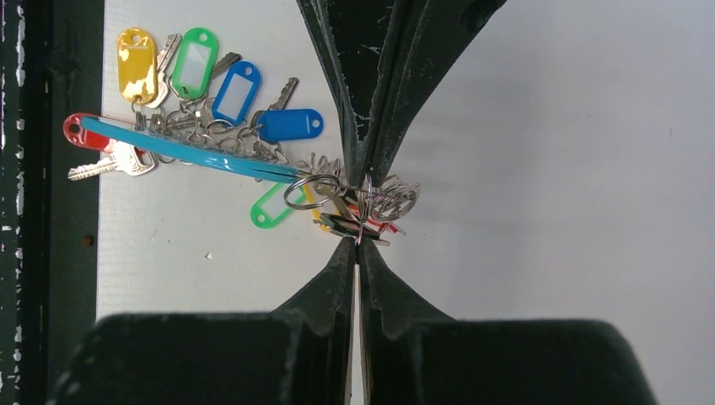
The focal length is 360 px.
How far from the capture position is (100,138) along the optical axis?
23.7 cm

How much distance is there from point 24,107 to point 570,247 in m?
0.452

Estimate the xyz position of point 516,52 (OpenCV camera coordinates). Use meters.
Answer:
(0.140, -0.135, 0.325)

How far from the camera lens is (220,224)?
0.264 metres

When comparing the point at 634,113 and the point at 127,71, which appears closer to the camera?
the point at 127,71

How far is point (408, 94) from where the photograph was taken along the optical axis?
103 millimetres

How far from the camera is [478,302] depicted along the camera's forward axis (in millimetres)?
333

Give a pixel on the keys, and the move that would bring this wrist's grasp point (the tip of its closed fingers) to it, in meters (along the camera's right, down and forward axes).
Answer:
(280, 99), offset (-0.058, -0.094, 0.119)

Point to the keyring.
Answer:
(361, 212)

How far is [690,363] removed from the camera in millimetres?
424

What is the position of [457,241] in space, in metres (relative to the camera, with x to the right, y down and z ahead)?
(0.086, 0.034, 0.322)

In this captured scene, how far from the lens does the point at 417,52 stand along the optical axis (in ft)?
0.302

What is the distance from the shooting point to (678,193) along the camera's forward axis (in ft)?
1.300

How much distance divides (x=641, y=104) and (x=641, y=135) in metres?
0.032

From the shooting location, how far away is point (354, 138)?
11.8cm

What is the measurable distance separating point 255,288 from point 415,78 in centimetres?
22.3

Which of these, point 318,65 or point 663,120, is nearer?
point 318,65

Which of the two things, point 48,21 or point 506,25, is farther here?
point 506,25

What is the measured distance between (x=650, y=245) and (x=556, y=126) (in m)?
0.182
